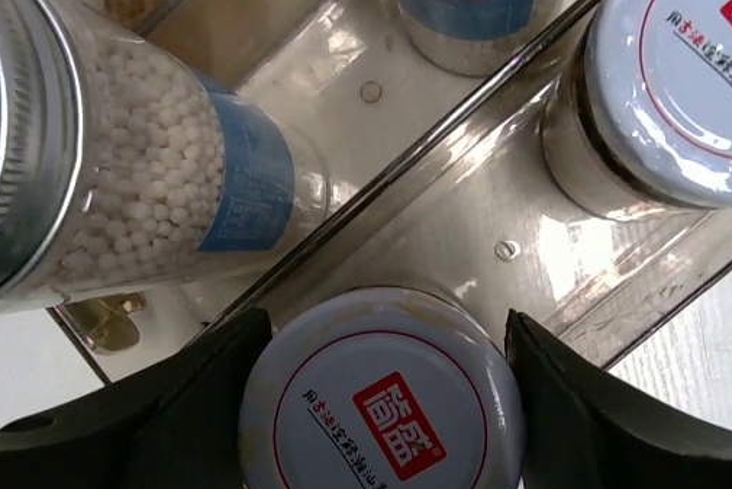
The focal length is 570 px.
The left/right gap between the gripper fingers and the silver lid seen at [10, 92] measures 1.8 in left.
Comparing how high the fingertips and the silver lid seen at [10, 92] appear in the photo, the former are lower.
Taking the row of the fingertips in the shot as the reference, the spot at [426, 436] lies below it.
